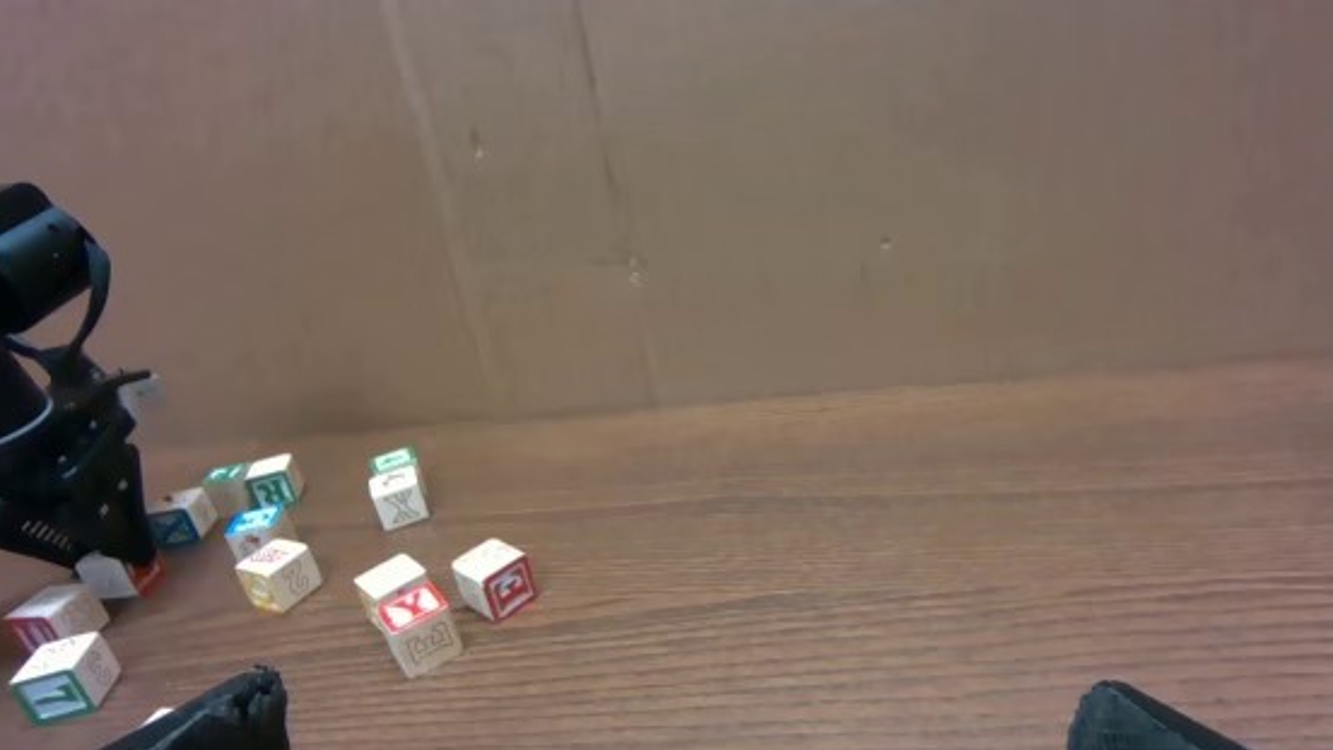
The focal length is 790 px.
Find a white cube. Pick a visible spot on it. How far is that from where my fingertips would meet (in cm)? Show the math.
Where the fingertips would meet: at (697, 718), depth ≈ 9.5 cm
White cube: at (61, 686), depth ≈ 39.7 cm
Ahead = object depth - fingertip depth = 39.7 - 9.5 = 30.2 cm
Right of the fingertips ≈ -32.7 cm
Down from the fingertips ≈ 9.6 cm
Straight-line distance = √(ahead² + right² + down²) = √(30.2² + (-32.7)² + 9.6²) = 45.5 cm
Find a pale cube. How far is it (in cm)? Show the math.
Pixel: (495, 577)
Opposite edges: (478, 548), (515, 610)
Size in pixels = √((515 - 478)² + (610 - 548)²) = 72 px
Actual size ≈ 3.9 cm
Distance = focal length · actual size / size in pixels = 790 · 3.9 / 72 = 42.8 cm
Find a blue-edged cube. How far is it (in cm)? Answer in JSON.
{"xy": [259, 526], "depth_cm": 49.8}
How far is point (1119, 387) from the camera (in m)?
0.553
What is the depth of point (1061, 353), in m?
0.585
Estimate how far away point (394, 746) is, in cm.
35.0
